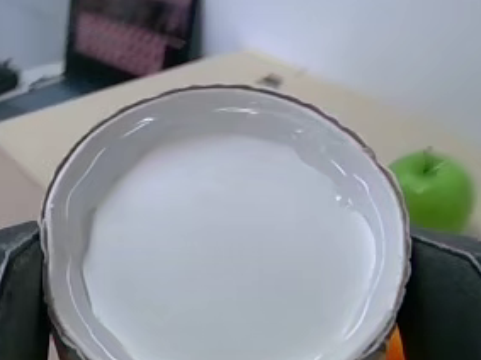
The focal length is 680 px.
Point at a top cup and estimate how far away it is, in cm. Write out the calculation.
Pixel: (225, 231)
Opposite edges: (45, 261), (407, 237)
Size in the image = sqrt((407 - 45)^2 + (261 - 237)^2) = 363 px
Actual size: about 5.0 cm
Distance from the camera = focal length * actual size / size in the image = 680 * 5.0 / 363 = 9.4 cm
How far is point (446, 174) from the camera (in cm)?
48.7
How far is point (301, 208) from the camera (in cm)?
9.9
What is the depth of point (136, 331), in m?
0.09
